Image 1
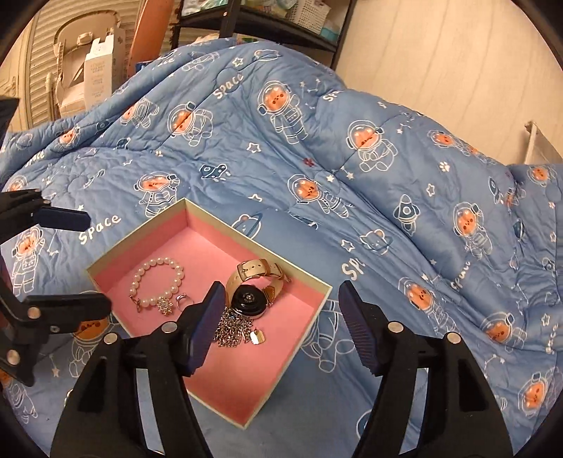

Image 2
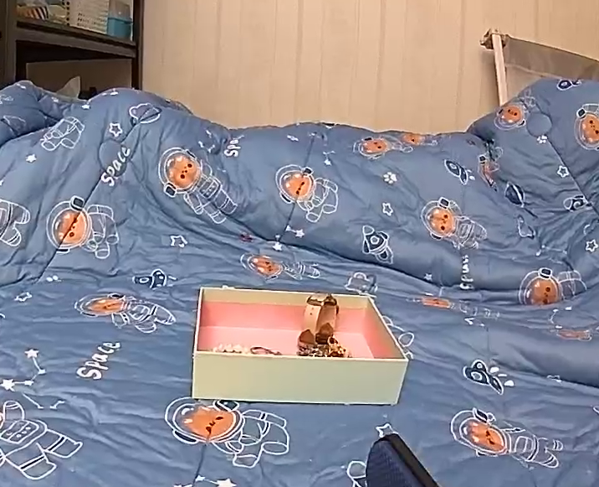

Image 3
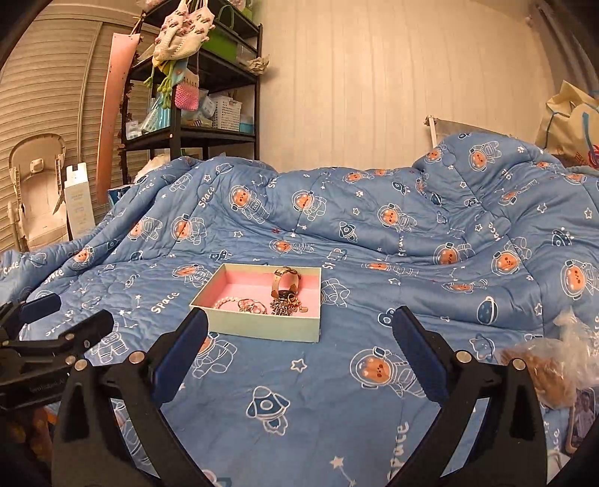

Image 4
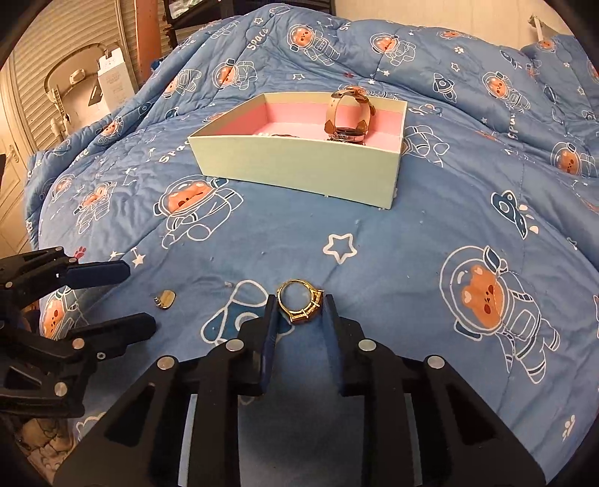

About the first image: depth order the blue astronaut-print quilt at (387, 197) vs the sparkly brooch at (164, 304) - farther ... blue astronaut-print quilt
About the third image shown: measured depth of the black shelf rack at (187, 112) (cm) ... 86.9
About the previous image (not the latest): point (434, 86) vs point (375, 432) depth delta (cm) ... 84.6
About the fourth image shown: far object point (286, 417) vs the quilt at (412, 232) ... quilt at (412, 232)
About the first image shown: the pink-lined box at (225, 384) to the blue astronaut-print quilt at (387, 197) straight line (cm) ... 35.4
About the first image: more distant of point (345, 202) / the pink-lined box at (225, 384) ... point (345, 202)
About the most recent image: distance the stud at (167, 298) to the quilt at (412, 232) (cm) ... 16.8
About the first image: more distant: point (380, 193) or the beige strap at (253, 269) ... point (380, 193)
